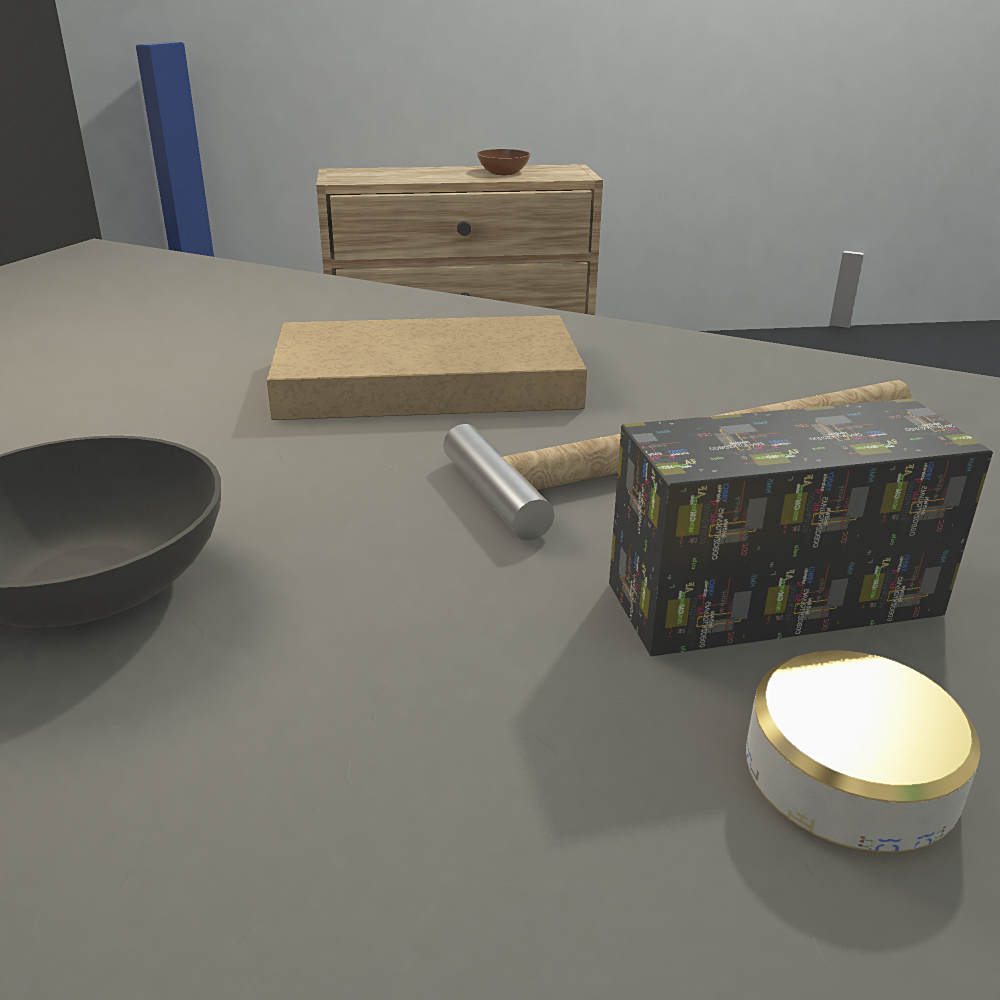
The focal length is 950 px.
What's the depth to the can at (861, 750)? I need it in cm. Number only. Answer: 35.8
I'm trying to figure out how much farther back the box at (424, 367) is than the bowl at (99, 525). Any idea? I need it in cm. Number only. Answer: 15.2
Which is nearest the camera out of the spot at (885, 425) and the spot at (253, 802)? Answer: spot at (253, 802)
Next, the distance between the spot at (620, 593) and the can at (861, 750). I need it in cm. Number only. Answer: 16.2
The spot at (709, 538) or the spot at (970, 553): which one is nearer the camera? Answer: spot at (709, 538)
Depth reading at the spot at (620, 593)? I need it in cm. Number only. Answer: 49.5
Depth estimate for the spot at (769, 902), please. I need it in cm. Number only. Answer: 34.1
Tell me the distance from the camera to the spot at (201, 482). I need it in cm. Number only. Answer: 53.2
